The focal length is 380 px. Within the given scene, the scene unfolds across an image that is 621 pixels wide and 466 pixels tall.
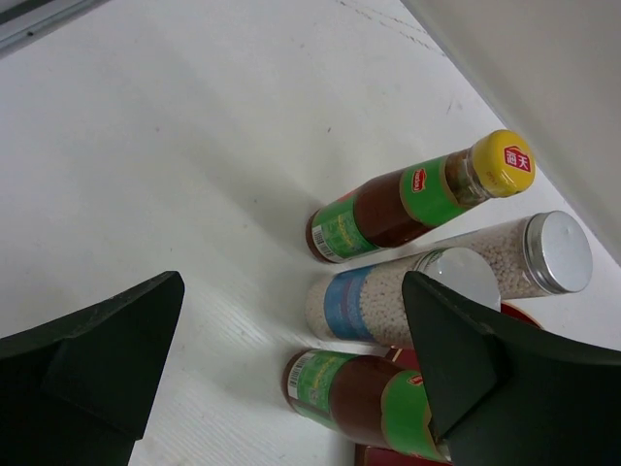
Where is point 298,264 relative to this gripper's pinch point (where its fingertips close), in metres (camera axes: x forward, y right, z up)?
(0.183, 0.000, -0.006)

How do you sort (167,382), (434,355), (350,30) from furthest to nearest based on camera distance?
1. (350,30)
2. (167,382)
3. (434,355)

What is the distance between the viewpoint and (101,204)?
274mm

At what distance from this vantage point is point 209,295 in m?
0.29

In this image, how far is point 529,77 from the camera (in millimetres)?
478

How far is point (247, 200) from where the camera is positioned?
324mm

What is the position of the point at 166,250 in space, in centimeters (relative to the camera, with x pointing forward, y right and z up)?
(28.8, -10.4, -1.0)

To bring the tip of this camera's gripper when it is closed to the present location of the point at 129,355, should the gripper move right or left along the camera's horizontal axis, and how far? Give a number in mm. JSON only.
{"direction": "left", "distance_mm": 45}

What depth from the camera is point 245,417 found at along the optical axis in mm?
287

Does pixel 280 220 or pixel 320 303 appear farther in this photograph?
pixel 280 220

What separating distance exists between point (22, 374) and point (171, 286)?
0.07 m

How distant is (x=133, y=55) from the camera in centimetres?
30.7

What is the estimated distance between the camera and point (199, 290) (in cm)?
29.2

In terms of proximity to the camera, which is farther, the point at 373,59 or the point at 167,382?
the point at 373,59

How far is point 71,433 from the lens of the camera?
8.2cm

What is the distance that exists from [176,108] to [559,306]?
49.9 cm

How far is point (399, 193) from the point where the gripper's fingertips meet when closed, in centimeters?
11.3

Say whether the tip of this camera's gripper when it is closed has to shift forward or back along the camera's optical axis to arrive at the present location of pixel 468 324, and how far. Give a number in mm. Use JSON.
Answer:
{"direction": "back", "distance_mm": 58}

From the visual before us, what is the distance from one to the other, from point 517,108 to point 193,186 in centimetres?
45.9

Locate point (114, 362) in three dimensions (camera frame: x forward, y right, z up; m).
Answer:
(0.099, -0.050, -0.033)

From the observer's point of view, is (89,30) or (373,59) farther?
(373,59)

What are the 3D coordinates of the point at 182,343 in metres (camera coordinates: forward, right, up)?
(0.279, -0.089, -0.078)

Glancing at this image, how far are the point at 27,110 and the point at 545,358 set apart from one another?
1.090 feet

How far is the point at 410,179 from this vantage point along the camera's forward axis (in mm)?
226

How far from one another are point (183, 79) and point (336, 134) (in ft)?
0.49

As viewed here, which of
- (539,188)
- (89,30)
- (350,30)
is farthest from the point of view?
(539,188)

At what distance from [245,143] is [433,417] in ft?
0.90
